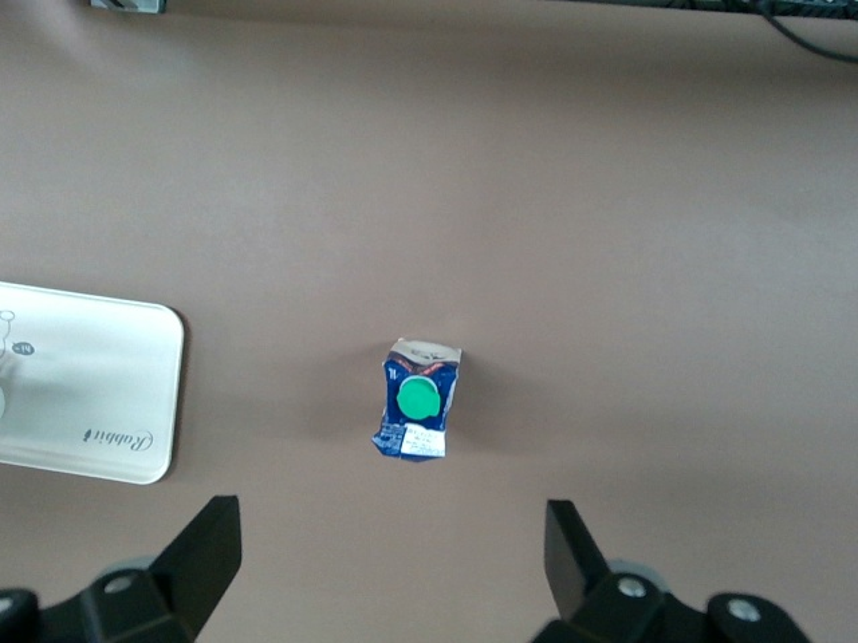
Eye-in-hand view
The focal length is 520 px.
- How far forward along the gripper's pointing direction does the green cap sit relative to the gripper's fingertips? Tell me briefly.
- Roughly 254 millimeters.
- For the green cap, what's the left/right correction for the gripper? Tell me briefly.
- From here, 2 millimeters to the right.
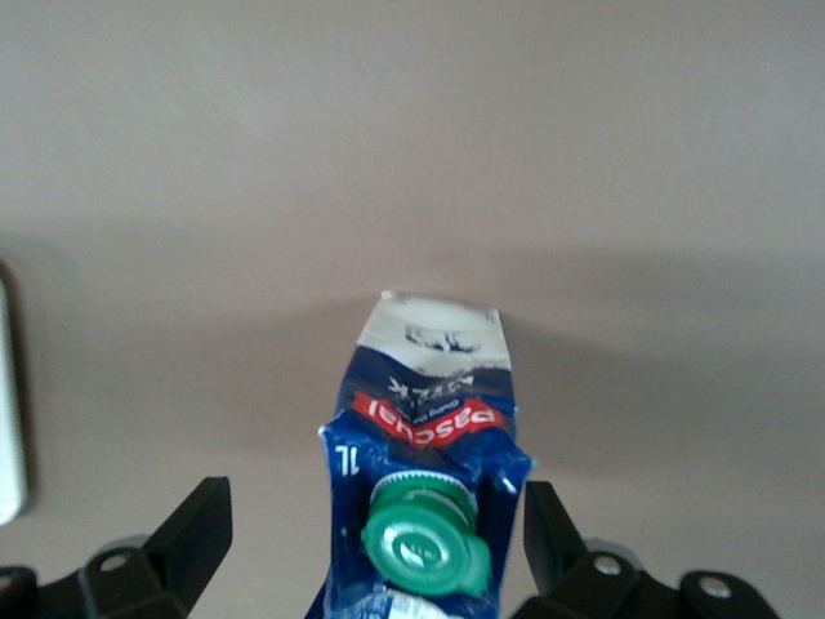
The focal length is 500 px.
- For the green cap, what's the left/right correction for the gripper? Tell me briefly.
- From here, 12 millimeters to the right.
